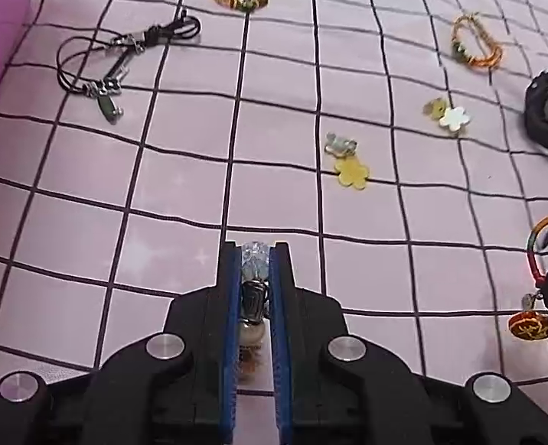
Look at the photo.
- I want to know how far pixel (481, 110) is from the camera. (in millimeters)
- 296 mm
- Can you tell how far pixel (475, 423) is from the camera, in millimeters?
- 66 mm
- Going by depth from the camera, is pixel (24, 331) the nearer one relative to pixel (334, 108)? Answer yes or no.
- Yes
